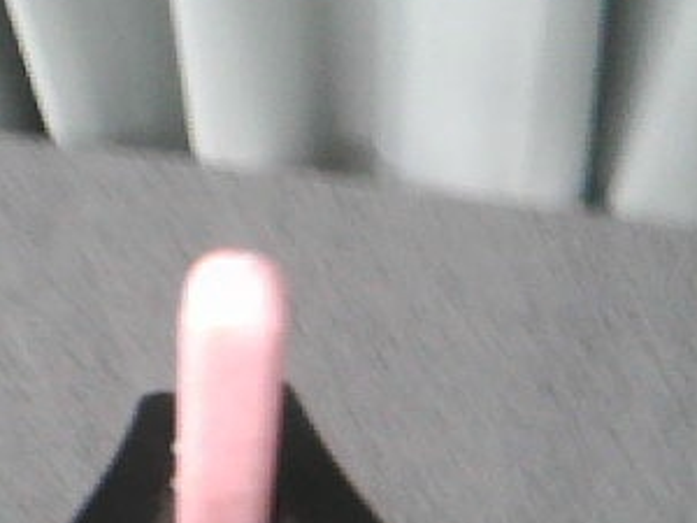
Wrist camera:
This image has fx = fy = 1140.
Of the two, the point at (444,473) and the point at (505,215), the farther is the point at (505,215).
The point at (614,347) has a depth from the camera of 0.482 metres.
The point at (654,489) is at a depth of 0.442 metres.
